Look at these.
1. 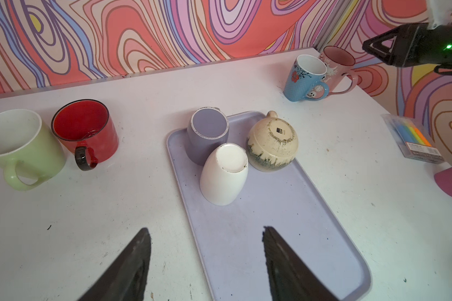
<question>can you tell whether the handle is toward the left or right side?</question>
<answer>left</answer>
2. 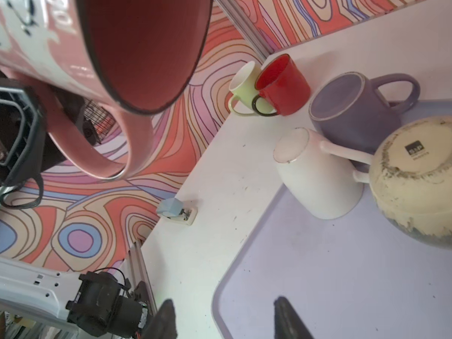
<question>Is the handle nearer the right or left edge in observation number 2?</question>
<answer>right</answer>
